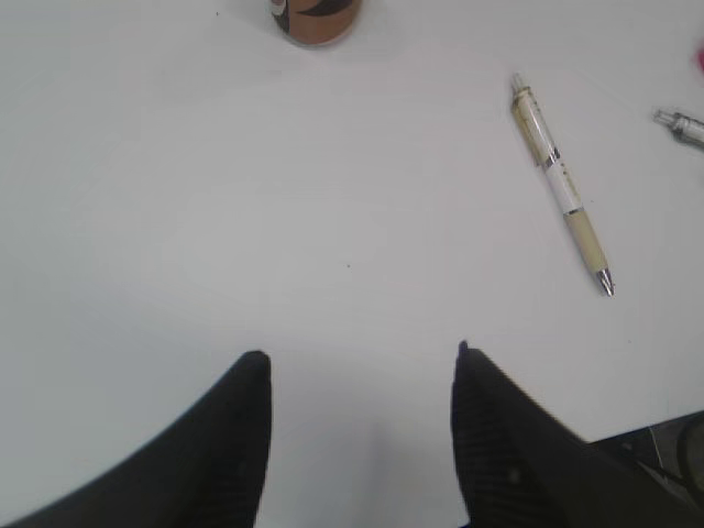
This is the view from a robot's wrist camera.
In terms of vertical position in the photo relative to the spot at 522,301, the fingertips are further down.
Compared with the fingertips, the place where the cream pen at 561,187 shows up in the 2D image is higher.
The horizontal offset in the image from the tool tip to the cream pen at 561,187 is 0.124 m to the right.
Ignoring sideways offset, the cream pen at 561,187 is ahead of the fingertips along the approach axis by 0.222 m.
